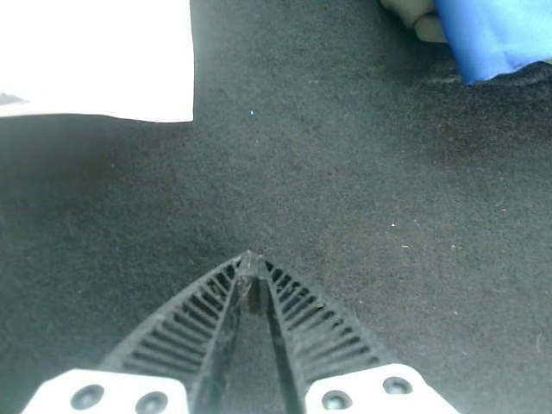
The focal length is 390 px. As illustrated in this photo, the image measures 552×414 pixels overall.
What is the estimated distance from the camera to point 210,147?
0.171 meters

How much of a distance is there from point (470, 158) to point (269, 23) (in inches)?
4.48

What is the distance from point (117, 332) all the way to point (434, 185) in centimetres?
14.7

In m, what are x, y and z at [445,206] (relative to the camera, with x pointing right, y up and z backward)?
(0.070, 0.000, -0.175)

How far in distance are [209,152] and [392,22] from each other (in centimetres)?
11.2

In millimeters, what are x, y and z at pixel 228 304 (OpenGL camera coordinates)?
(-17, -27, -108)

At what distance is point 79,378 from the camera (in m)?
0.076

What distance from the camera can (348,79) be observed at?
0.608ft

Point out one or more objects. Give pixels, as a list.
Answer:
- white shirt (96, 59)
- blue shirt (495, 34)

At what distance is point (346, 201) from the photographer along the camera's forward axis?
171 millimetres

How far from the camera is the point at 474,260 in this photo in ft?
0.561

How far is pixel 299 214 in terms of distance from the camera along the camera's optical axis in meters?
0.168

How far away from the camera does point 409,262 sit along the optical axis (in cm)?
16.8

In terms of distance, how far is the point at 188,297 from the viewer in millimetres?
107

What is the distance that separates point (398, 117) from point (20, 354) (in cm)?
18.4
